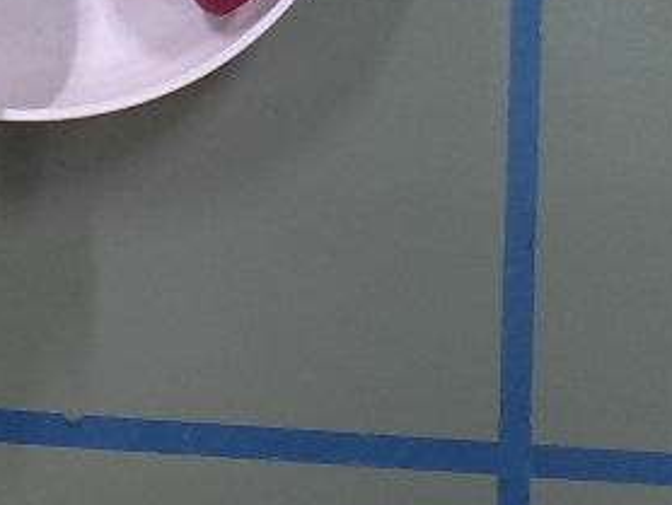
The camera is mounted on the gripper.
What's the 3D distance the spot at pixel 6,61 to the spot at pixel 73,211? 4.9 centimetres.
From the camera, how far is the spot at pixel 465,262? 35.7 centimetres.
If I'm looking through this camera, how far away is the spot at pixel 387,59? 36.6 centimetres.
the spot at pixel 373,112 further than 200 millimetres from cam Yes.
